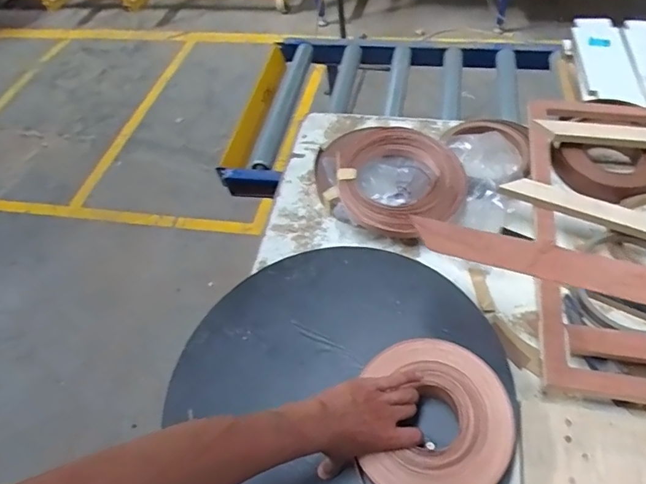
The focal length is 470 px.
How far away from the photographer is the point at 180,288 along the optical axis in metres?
2.050

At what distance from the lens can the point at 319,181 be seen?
35.15 inches

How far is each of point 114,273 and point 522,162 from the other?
1.692m

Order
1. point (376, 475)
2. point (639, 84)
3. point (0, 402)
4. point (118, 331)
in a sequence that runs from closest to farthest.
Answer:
point (376, 475) < point (639, 84) < point (0, 402) < point (118, 331)

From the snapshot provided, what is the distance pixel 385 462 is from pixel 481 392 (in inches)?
5.84

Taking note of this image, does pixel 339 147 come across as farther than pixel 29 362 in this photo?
No

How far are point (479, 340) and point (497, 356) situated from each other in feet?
0.107

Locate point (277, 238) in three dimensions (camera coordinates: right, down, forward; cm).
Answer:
(-8.0, -0.6, 86.6)

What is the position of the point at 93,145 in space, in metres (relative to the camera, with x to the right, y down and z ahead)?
(-1.074, -0.456, 2.307)

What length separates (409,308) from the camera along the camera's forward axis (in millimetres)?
730

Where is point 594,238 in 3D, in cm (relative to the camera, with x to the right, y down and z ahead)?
(45.4, -0.6, 75.4)

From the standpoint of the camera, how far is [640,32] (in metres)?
1.250

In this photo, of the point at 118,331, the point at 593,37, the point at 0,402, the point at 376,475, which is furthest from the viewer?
the point at 118,331

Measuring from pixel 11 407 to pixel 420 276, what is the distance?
1503 mm

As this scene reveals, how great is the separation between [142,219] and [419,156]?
1432 millimetres

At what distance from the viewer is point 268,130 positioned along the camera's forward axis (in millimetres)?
1387

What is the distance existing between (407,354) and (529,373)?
197 millimetres

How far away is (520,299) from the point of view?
0.736m

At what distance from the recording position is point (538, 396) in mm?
656

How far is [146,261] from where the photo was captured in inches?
78.91

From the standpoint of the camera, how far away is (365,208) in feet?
2.655

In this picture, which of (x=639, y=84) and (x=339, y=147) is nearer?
(x=339, y=147)

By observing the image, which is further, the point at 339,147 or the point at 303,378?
the point at 339,147
